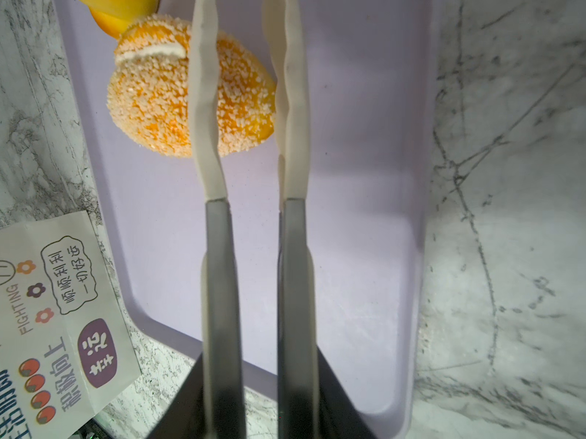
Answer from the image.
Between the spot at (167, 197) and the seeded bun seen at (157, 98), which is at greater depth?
the spot at (167, 197)
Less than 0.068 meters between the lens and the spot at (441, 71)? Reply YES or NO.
NO
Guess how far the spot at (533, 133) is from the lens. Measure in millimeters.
103 millimeters
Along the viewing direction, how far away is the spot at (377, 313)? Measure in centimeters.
14.4 centimeters
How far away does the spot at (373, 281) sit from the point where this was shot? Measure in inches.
5.5 inches
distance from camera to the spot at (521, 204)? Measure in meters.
0.111 meters
